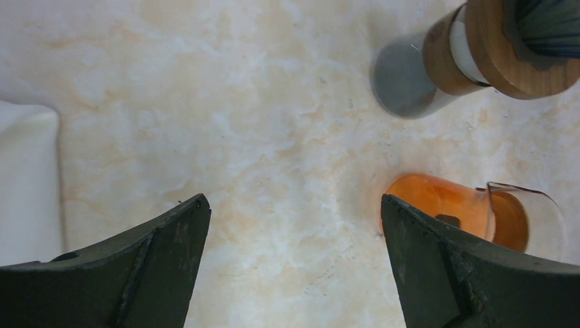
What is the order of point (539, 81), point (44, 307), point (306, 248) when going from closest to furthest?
1. point (44, 307)
2. point (539, 81)
3. point (306, 248)

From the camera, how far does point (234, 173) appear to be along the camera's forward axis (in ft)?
0.930

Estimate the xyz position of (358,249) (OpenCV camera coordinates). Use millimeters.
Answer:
(68, 91, 314)

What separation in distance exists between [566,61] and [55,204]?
0.394 metres

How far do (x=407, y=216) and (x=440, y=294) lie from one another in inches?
1.31

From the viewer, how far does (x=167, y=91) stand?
0.885 ft

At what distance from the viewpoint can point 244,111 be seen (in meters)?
0.287

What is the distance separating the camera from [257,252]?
28.8 centimetres

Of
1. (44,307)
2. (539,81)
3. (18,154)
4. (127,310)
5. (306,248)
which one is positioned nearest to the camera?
(44,307)

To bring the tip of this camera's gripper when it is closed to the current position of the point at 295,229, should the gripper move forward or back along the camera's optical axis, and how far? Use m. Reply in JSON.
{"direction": "forward", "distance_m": 0.148}

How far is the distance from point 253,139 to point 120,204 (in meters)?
0.132

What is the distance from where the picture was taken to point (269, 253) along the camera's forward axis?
0.954 ft

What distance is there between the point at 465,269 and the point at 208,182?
0.237 meters

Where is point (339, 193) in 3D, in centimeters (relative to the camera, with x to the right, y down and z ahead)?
(4.7, 3.1, 30.9)

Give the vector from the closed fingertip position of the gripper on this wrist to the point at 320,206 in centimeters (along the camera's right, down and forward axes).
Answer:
(2.6, 2.4, 15.5)

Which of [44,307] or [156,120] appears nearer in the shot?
[44,307]

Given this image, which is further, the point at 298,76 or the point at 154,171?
the point at 298,76

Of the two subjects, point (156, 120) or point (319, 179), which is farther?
point (319, 179)

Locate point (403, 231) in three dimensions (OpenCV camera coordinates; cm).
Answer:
(4.3, 2.7, 11.8)

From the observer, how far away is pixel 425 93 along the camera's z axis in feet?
1.010

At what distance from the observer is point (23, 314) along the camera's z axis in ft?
0.168

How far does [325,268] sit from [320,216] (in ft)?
0.175

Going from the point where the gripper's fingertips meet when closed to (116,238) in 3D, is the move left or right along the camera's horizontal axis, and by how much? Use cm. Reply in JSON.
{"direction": "left", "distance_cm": 5.5}

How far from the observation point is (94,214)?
0.832 feet

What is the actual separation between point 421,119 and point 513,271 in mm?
303

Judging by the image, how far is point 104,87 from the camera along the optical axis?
0.843 feet

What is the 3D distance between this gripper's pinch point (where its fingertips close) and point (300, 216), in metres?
0.154
